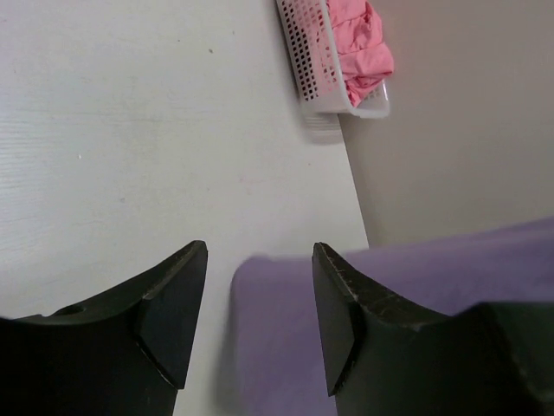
Looking at this photo, what's the depth of point (x=130, y=229)? Estimated at 32.8 centimeters.
What's the straight distance from point (x=508, y=191) over to point (x=34, y=118)? roughly 72.7 centimeters
Point (x=106, y=359) is how far from the camera? Somewhere near 6.1 centimeters.
